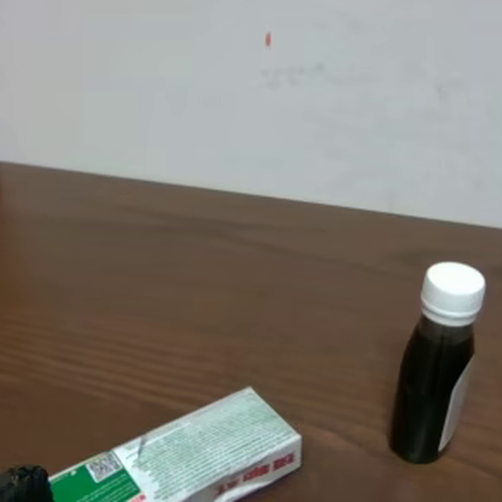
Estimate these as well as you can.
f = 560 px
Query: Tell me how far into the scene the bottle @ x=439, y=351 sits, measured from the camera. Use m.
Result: Around 0.283 m.
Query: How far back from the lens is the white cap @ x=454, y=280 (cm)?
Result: I'd estimate 27.2 cm.
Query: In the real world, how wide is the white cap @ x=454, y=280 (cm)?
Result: About 2.9 cm.
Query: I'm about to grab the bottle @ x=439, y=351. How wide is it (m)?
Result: I'd estimate 0.033 m.
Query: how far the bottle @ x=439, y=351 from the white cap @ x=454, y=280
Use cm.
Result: Best guess: 3.7 cm.
